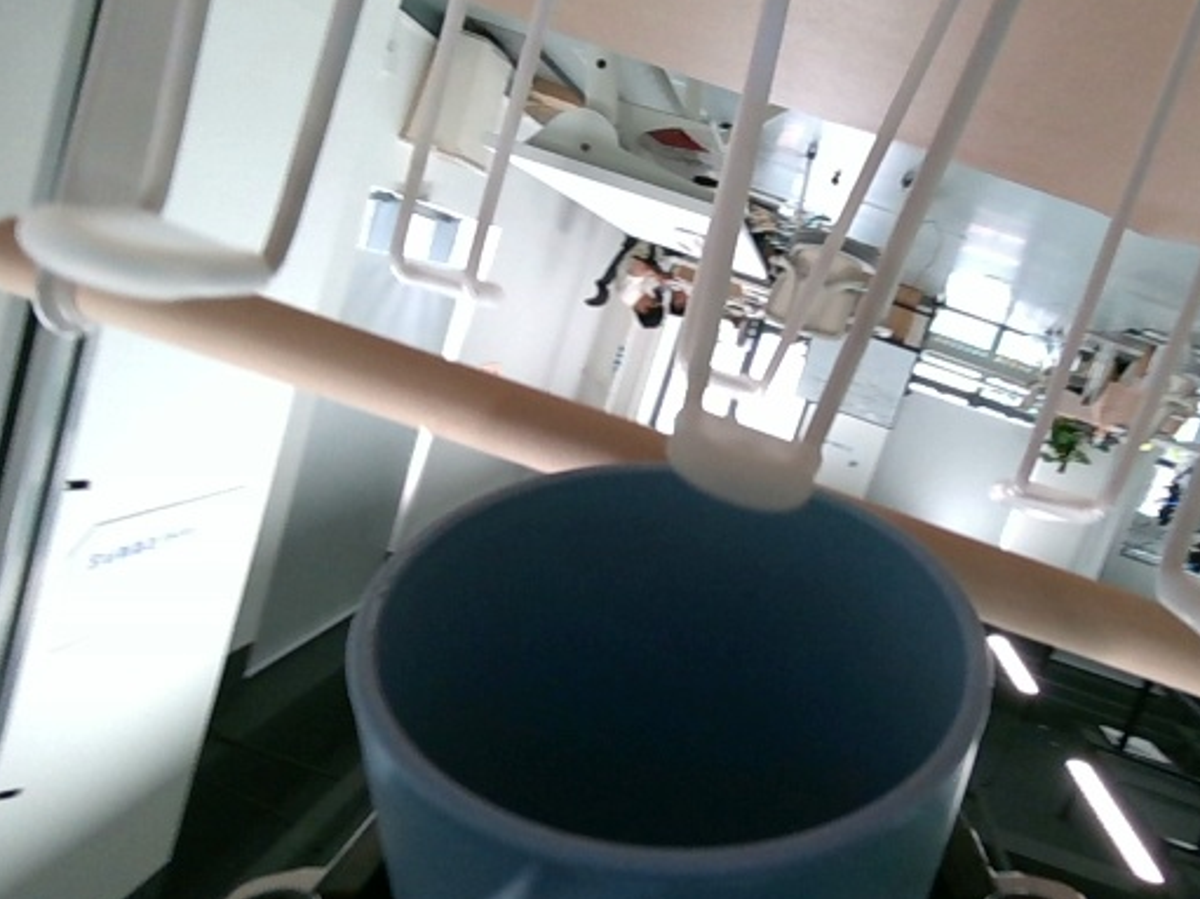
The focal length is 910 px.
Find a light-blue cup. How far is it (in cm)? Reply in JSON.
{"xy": [668, 719], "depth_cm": 14.2}
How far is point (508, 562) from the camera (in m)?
0.12
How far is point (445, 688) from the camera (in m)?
0.12
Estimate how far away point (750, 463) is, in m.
0.12
